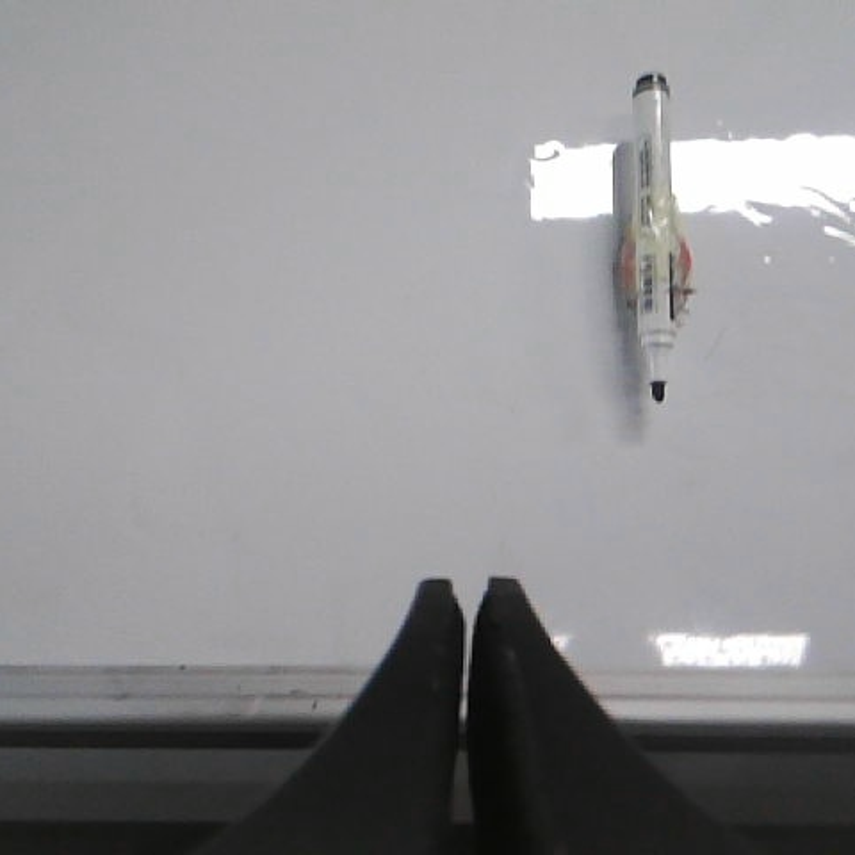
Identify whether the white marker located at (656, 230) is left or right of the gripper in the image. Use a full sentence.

The white marker located at (656, 230) lies to the gripper's right.

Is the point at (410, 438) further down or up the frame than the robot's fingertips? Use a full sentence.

In the frame, the point at (410, 438) appears further up.

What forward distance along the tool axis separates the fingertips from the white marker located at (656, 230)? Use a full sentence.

In the gripper's forward direction, the gap from the tips to the white marker located at (656, 230) measures 24.8 cm.

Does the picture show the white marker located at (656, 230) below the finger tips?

No.

